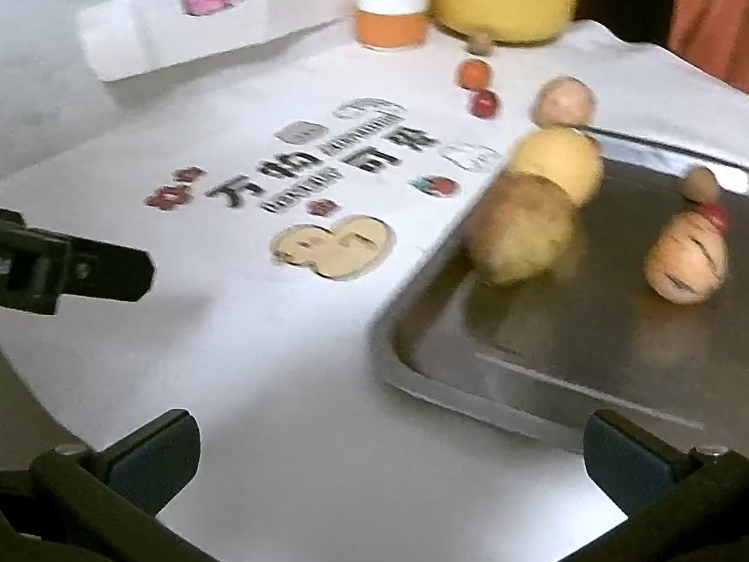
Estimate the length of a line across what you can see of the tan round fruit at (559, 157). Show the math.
Physical span ≈ 5.6 cm
Endpoints: (522, 138), (601, 180)
Span in pixels = √((601 − 522)² + (180 − 138)²) = 89 px
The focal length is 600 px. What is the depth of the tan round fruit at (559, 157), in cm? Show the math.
Distance = focal length × physical span / span in pixels = 600 × 5.6 / 89 = 37.8 cm
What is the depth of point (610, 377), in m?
0.26
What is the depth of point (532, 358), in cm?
27.4
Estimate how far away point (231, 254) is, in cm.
33.4
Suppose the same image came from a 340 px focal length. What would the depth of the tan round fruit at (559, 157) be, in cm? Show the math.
Distance = focal length × physical span / span in pixels = 340 × 5.6 / 89 = 21.4 cm
